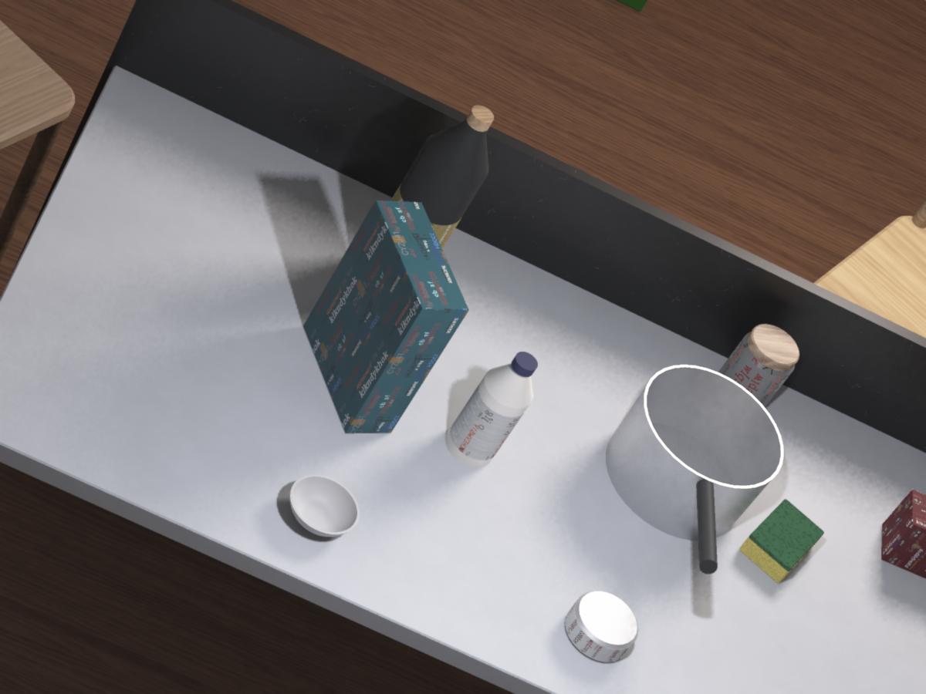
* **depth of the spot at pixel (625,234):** 11.5ft.
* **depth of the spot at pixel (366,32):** 16.2ft.
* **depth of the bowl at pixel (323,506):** 10.2ft.
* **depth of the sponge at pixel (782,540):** 11.1ft.
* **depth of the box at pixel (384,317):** 10.3ft.
